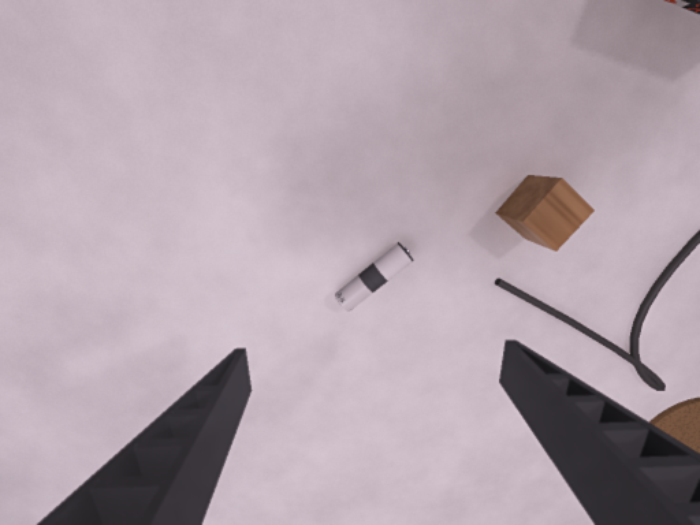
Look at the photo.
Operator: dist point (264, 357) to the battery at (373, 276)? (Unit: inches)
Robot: 3.7
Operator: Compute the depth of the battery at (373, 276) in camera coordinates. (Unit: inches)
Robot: 7.2
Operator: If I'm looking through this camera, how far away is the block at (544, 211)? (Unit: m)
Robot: 0.164
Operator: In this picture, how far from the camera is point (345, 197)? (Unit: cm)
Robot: 18.1
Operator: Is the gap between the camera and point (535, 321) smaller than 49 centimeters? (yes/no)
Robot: Yes
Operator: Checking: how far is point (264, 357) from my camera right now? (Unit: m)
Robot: 0.209
